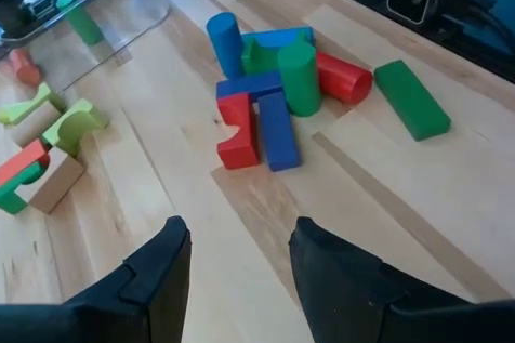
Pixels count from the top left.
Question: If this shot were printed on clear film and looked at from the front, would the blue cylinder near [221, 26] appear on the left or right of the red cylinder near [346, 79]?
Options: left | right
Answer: left

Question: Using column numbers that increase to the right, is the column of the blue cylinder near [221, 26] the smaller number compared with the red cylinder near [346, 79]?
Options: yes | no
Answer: yes

